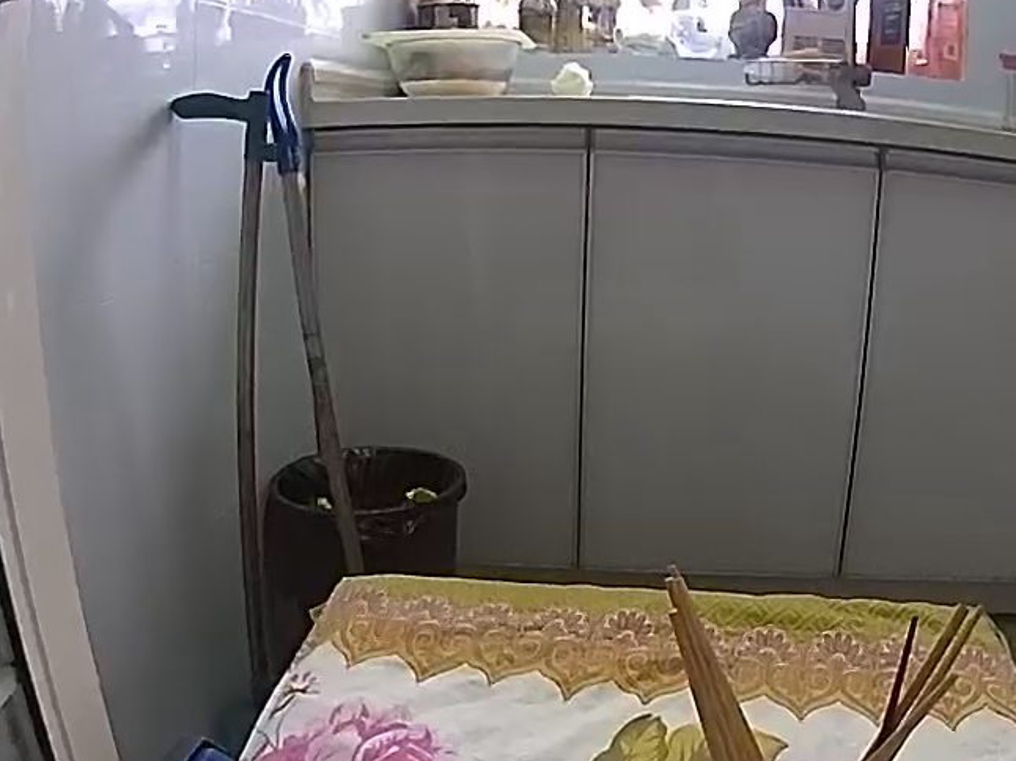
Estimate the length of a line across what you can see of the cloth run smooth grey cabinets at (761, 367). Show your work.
Real span ≈ 39.9 cm
Endpoints: (583, 356), (861, 374)
Apparent span = √((861 - 583)² + (374 - 356)²) = 279 px
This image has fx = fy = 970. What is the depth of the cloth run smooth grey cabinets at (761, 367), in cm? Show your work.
Distance from the camera = focal length × real span / apparent span = 970 × 39.9 / 279 = 138.7 cm
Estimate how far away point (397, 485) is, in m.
1.34
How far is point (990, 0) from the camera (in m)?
1.67
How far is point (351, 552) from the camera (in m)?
1.00
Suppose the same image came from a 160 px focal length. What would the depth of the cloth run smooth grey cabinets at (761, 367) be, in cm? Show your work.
Distance from the camera = focal length × real span / apparent span = 160 × 39.9 / 279 = 22.9 cm
